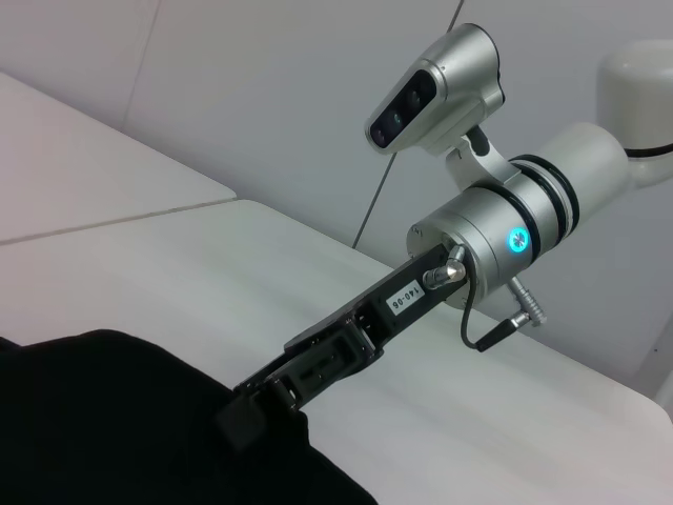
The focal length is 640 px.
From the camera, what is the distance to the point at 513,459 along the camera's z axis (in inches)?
19.10

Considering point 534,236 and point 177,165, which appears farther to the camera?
point 177,165

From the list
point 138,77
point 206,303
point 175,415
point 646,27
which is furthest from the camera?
point 138,77

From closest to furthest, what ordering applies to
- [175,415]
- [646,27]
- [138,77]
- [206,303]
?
[175,415], [206,303], [646,27], [138,77]

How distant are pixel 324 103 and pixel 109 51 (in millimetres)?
311

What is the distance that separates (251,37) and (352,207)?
0.252 m

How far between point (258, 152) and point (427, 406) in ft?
1.522

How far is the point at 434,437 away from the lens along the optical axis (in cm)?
47.0

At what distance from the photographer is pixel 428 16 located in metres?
0.754

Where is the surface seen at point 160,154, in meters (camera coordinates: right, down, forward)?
(-0.226, -0.136, 0.861)

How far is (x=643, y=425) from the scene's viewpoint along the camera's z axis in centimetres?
65.6

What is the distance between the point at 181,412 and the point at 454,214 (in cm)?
19.6

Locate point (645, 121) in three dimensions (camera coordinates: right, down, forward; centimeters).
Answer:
(21.0, -8.9, 43.0)

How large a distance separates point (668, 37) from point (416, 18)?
0.273 m

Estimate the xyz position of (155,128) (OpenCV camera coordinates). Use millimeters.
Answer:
(-240, -175, 887)

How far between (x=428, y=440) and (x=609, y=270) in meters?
0.412

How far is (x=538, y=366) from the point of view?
697 millimetres

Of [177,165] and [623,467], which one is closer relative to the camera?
[623,467]

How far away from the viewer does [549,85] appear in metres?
0.734

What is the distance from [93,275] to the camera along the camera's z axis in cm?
49.0

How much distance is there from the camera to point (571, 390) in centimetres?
66.7

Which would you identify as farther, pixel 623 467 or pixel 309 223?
pixel 309 223

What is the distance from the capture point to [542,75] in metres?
0.734
